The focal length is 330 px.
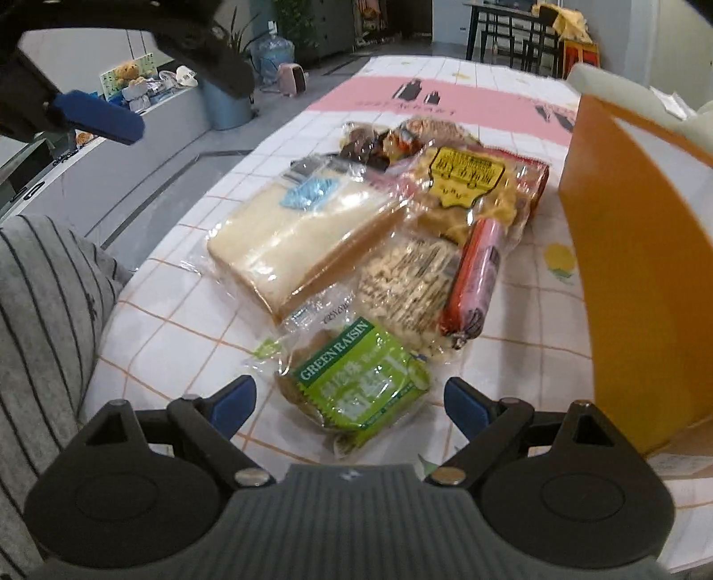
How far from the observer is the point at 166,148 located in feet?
4.546

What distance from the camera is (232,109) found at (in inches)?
59.62

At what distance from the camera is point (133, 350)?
0.635 feet

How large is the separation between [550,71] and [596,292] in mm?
3881

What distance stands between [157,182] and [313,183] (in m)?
1.390

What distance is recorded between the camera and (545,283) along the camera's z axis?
20.9 centimetres

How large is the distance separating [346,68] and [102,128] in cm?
306.0

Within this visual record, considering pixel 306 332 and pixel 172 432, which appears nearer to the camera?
pixel 172 432

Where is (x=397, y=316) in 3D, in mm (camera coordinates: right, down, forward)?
(24, 10, 178)

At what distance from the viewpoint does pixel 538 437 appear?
0.079 metres

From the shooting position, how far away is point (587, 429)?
0.071 metres

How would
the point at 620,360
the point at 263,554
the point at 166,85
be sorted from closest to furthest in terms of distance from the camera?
1. the point at 263,554
2. the point at 620,360
3. the point at 166,85

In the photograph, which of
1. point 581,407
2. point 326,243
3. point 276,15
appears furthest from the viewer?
point 276,15

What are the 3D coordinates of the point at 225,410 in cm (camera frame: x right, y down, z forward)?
(-4.2, 3.7, 10.1)

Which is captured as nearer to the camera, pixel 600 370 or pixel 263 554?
pixel 263 554

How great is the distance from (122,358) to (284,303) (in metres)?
0.128

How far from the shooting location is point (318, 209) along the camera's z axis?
22.0cm

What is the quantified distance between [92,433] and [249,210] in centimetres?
20.1

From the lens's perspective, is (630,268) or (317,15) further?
(317,15)

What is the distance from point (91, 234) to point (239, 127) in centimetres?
96.2

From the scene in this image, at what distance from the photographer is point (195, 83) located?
4.547 ft

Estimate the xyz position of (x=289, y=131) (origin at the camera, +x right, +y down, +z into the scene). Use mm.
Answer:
(-87, -231, 418)

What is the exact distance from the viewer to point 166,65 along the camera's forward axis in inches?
53.87
